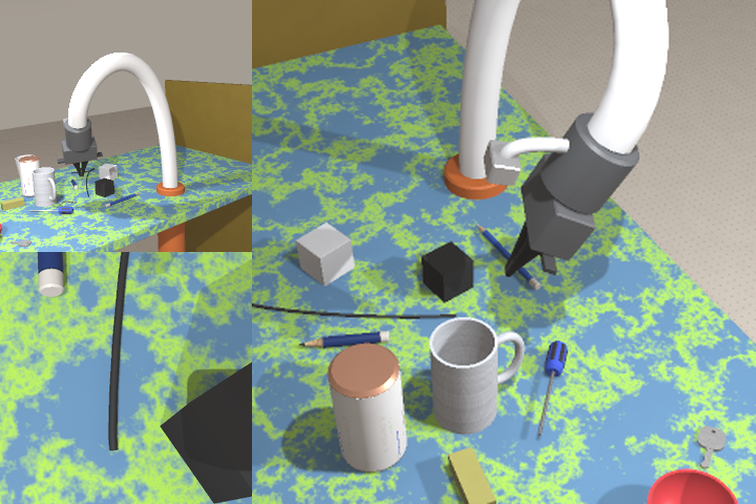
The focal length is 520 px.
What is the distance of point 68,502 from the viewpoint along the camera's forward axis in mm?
232

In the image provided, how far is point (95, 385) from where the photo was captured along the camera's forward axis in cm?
25.2

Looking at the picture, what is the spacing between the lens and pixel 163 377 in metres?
0.260

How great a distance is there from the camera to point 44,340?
25.3 centimetres

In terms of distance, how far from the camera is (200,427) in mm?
215

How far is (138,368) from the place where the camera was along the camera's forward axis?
10.20 inches
